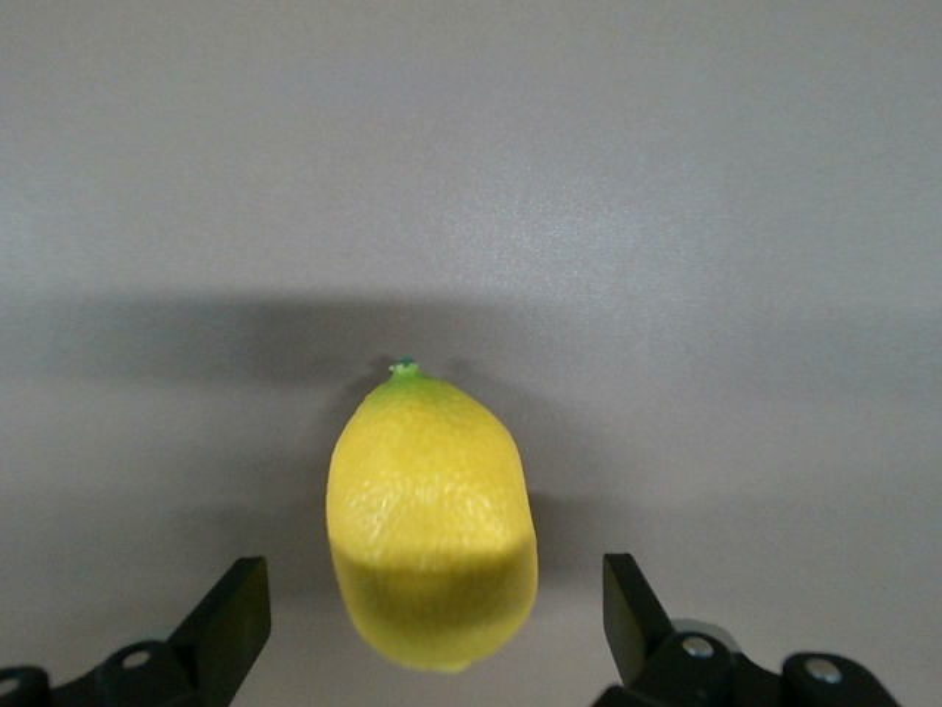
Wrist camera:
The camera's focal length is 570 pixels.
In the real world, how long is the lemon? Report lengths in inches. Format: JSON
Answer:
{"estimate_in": 3.6}
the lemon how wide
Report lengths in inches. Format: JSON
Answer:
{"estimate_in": 2.2}
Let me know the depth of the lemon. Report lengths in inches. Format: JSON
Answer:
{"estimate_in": 5.8}
